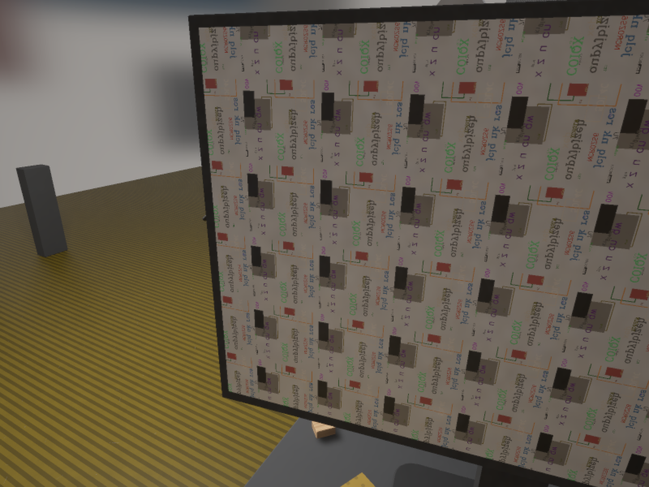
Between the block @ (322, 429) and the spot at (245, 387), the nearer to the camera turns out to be the spot at (245, 387).
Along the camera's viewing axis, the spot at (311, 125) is 12.1 inches out.
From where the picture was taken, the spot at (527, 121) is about 10.3 inches away.
